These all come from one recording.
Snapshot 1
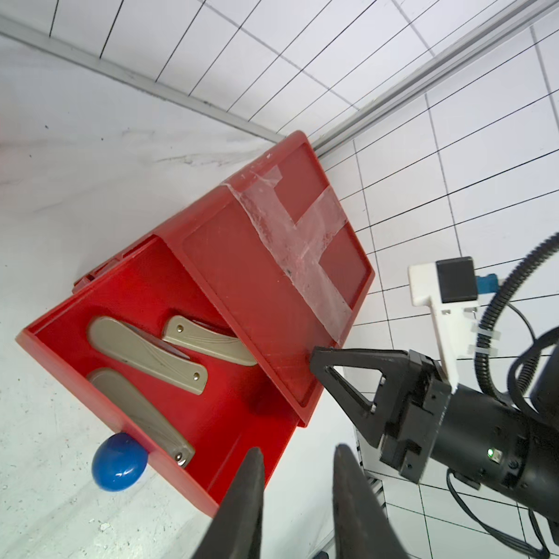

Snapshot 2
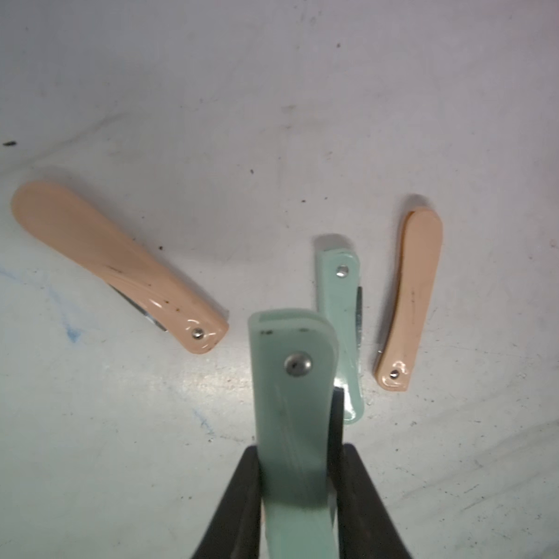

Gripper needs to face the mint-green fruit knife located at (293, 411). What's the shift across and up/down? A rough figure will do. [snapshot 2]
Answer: Right 0 in, up 1 in.
